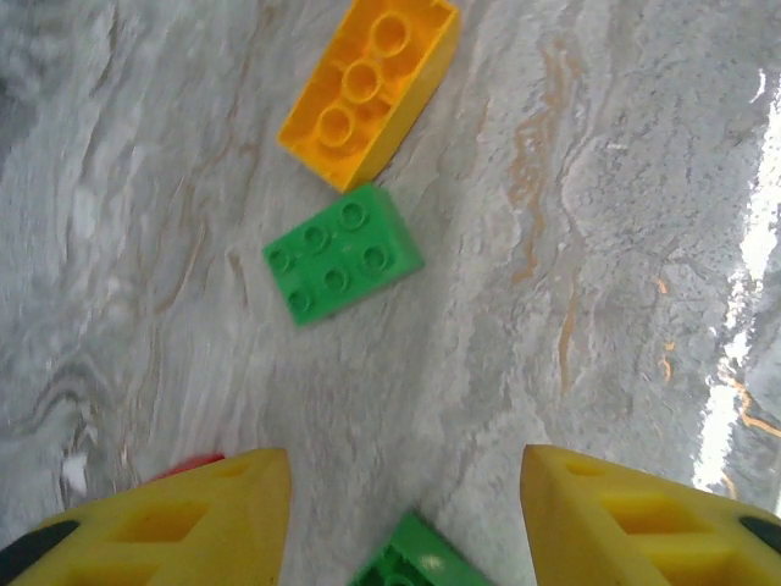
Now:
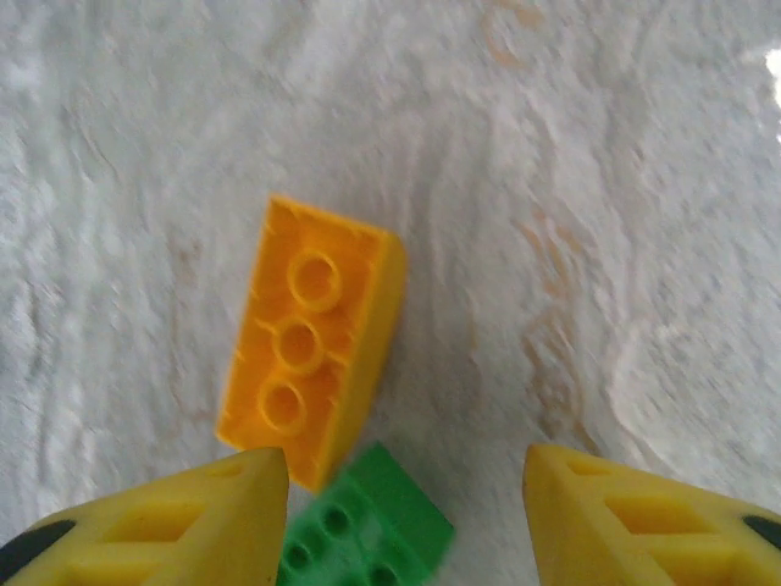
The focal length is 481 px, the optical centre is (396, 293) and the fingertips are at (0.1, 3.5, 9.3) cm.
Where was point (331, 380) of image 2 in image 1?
[376, 116]
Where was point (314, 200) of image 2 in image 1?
out of view
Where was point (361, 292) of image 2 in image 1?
[420, 54]
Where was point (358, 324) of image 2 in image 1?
[409, 77]
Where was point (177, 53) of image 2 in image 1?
out of view
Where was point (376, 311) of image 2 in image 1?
[426, 71]
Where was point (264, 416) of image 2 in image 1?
[319, 133]
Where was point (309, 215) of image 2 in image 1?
out of view
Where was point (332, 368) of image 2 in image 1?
[381, 108]
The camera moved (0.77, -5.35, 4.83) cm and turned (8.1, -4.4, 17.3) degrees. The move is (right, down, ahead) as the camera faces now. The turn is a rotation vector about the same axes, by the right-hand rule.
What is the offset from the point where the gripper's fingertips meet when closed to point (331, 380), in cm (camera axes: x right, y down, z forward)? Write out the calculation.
In image 1: (376, 116)
Lens distortion: small
Corrected for the turn = (376, 116) rotated by (-8.1, 4.4, -17.3) degrees = (373, 197)
Disparity in y = 197 - 380 = -183 px
Pixels from centre = 197 - 293 = -96 px
Depth = (focal length * move down - pixels from centre * move ahead) / disparity = (481 * (-5.35) - (-96) * 4.83) / (-183) = (-2573.35 - (-463.68)) / (-183) = -2109.67 / (-183) = 11.5 cm
Right of the camera = (x - centre x) * depth / focal length = (331 - 396) * 11.5 / 481 = -1.6 cm
Down from the camera = (y - centre y) * depth / focal length = (380 - 293) * 11.5 / 481 = 2.1 cm
Offset = (right, down, depth) - fingertips = (-1.6, 2.1, 11.5) - (0.1, 3.5, 9.3) = (-1.7, -1.4, 2.2) cm
Between the fingers? no
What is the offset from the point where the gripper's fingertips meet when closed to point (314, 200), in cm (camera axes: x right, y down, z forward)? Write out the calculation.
In image 1: out of view, so can't triangulate
Depth ≈ 13.2 cm
Right of the camera = (x - centre x) * depth / focal length = (314 - 396) * 13.2 / 481 = -2.3 cm
Down from the camera = (y - centre y) * depth / focal length = (200 - 293) * 13.2 / 481 = -2.6 cm
Offset = (right, down, depth) - fingertips = (-2.3, -2.6, 13.2) - (0.1, 3.5, 9.3) = (-2.4, -6.1, 3.9) cm
Between the fingers? no
